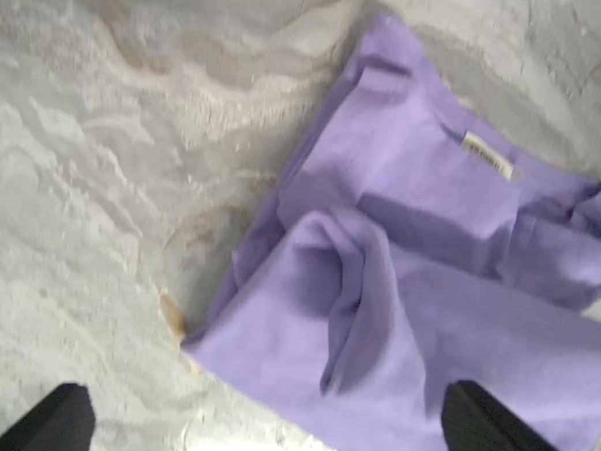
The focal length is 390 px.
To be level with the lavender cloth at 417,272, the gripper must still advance 0.104 meters.
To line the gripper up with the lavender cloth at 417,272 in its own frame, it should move 0.080 meters to the right and 0.043 meters down.
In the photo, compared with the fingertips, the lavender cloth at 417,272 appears higher.
